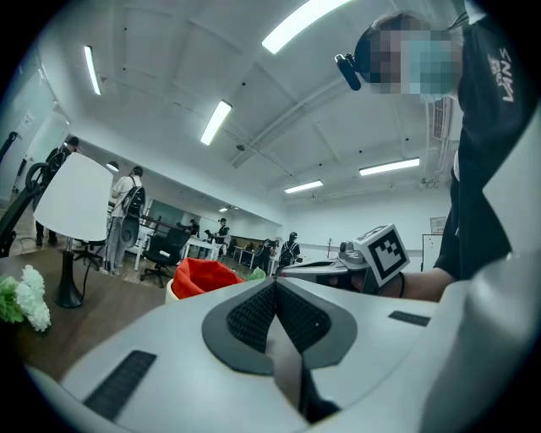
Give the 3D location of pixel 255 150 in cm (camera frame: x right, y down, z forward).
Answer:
(-34.5, -143.9, 268.9)

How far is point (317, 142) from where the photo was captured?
263.7 centimetres

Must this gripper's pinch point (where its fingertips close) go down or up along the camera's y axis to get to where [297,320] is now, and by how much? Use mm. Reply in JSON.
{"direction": "down", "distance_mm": 20}

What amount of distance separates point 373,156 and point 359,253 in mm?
3359

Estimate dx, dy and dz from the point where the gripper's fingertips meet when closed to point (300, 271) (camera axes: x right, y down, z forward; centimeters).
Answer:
(3.5, 3.0, 6.5)

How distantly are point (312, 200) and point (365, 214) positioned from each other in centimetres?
197.6

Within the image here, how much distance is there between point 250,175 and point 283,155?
1.556m

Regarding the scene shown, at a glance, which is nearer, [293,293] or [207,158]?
[293,293]

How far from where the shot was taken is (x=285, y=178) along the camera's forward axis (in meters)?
4.187

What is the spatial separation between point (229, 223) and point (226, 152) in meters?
3.098

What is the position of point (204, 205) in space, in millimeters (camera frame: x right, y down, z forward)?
(-2725, -363, 4919)

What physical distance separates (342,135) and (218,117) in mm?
2446

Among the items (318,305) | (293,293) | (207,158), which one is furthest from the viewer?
(207,158)

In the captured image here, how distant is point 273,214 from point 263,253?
154.3cm

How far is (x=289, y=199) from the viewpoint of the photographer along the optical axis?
5.155m

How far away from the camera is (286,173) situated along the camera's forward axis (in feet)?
11.595

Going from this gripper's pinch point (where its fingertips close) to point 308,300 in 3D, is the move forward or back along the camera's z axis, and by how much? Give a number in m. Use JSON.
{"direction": "back", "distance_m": 0.043}

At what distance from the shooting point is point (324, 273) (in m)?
0.163

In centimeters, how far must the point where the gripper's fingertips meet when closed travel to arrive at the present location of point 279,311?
3.4

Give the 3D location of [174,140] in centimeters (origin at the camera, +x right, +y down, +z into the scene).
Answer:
(-275.1, -211.2, 282.6)

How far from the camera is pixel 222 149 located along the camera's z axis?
3.433 metres

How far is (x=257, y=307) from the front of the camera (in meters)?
0.076

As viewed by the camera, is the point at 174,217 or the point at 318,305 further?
the point at 174,217

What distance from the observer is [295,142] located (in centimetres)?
280.3

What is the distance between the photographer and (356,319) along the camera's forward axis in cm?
4.4

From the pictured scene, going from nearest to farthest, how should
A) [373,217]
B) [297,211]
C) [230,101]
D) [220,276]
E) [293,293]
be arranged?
1. [293,293]
2. [220,276]
3. [230,101]
4. [373,217]
5. [297,211]
